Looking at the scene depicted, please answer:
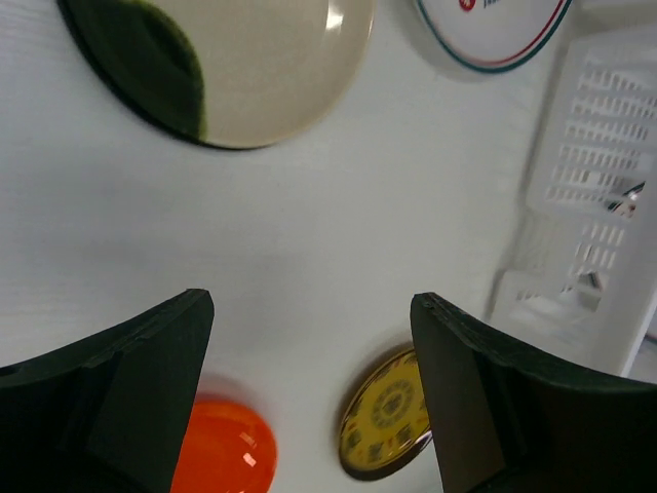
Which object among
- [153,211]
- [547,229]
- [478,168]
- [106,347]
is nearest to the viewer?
[106,347]

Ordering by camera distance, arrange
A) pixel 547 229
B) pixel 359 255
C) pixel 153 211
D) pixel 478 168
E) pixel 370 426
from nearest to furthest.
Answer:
pixel 153 211 < pixel 359 255 < pixel 478 168 < pixel 370 426 < pixel 547 229

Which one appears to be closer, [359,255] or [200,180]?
[200,180]

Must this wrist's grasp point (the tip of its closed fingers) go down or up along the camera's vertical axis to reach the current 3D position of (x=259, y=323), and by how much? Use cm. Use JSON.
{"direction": "down", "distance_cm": 3.2}

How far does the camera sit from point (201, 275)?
245mm

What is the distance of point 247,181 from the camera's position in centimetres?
24.1

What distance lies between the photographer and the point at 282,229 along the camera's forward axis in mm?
264

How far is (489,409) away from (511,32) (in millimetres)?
331

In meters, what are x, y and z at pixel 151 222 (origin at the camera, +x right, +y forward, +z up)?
(-0.095, 0.219, 0.017)

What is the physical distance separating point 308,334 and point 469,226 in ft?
0.60

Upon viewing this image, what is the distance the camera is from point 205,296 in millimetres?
142

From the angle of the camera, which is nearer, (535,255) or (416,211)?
(416,211)

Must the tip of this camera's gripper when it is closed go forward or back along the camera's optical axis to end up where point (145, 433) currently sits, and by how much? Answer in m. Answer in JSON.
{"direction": "back", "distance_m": 0.055}

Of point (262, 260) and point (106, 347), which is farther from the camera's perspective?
point (262, 260)

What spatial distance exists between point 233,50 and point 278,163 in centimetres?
6.7

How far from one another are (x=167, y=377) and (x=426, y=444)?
40.3 centimetres

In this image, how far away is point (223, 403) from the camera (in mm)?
270

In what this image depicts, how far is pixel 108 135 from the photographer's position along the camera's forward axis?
0.639 ft

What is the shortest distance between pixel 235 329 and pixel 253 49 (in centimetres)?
17.1

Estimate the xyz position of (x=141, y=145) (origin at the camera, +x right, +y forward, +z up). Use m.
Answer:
(-0.094, 0.204, 0.055)

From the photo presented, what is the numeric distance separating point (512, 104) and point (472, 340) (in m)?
0.32

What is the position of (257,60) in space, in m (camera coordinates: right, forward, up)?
(-0.036, 0.214, 0.103)

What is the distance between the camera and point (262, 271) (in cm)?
26.6

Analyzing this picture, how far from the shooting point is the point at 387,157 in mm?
292

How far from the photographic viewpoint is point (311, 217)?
27.3cm

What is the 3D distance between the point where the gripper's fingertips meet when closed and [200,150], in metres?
0.12

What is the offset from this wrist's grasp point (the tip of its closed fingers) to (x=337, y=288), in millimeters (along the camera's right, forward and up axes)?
(15, 157, -10)
